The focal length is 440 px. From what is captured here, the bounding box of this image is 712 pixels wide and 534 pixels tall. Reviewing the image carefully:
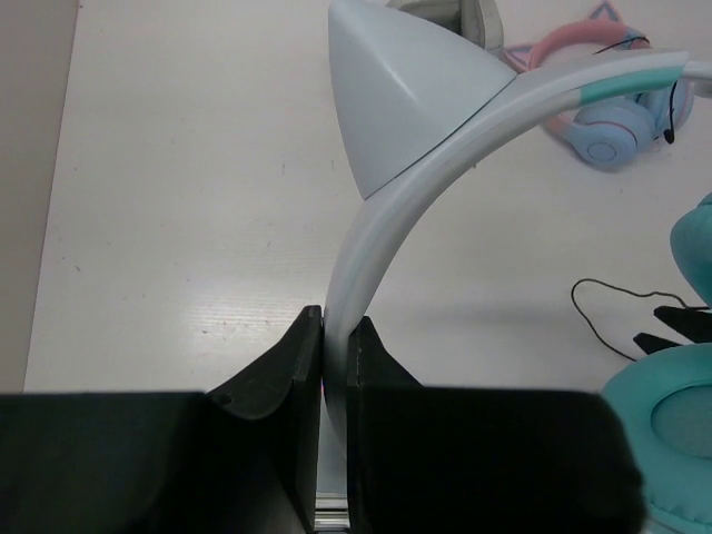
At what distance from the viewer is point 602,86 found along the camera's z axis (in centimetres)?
9.5

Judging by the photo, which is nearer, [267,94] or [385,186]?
[385,186]

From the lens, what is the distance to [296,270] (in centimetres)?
54.3

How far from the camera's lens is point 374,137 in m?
0.118

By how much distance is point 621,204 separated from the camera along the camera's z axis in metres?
0.560

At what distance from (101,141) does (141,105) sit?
0.237 ft

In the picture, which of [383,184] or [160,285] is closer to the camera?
[383,184]

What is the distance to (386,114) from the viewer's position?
113mm

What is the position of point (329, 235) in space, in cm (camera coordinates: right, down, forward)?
(-3.3, -4.5, 55.1)

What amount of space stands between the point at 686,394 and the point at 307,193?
45.9 cm

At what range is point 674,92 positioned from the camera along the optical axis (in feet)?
1.655

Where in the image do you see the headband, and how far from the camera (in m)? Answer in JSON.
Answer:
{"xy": [362, 250], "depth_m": 0.119}

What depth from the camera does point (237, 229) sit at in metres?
0.553

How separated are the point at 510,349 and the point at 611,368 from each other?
12.3 cm

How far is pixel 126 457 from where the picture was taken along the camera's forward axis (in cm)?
3.1

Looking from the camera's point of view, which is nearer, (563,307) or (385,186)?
(385,186)

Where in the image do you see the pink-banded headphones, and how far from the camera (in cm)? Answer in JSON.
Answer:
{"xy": [606, 139], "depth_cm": 51.1}

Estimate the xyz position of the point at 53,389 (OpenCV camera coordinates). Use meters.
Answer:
(-0.359, 0.141, 0.513)

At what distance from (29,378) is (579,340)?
66.1 centimetres
